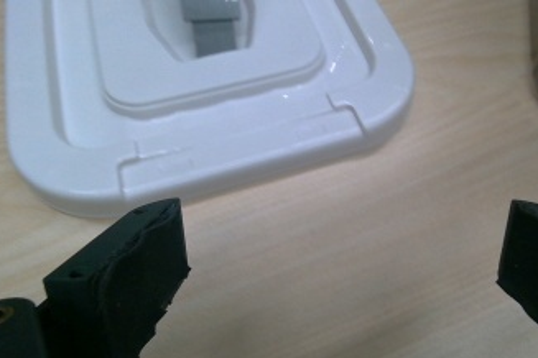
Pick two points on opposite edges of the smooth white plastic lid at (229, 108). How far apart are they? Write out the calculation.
Physical size ≈ 16.0 cm
Endpoints: (7, 108), (405, 108)
Apparent size = 405 - 7 = 398 px
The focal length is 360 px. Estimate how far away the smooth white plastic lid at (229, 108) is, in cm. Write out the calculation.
Depth = focal length * physical size / apparent size = 360 * 16.0 / 398 = 14.5 cm
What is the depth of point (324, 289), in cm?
12.5
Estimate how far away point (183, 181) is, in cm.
13.2
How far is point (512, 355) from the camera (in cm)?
11.8
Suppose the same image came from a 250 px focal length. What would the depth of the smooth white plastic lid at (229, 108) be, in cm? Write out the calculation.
Depth = focal length * physical size / apparent size = 250 * 16.0 / 398 = 10.1 cm
